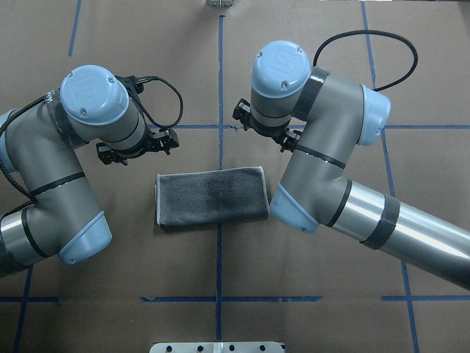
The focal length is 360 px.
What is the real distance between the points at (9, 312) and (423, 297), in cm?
85.4
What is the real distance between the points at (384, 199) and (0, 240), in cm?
50.5
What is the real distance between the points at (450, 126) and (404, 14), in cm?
35.6
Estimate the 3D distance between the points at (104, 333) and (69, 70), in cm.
64.5
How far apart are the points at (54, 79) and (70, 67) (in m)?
0.050
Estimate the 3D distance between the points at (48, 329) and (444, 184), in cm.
92.0
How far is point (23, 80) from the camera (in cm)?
93.9
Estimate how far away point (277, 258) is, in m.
0.788
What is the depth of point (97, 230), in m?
0.497
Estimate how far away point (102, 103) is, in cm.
45.4
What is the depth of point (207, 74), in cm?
94.8
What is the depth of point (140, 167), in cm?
85.7
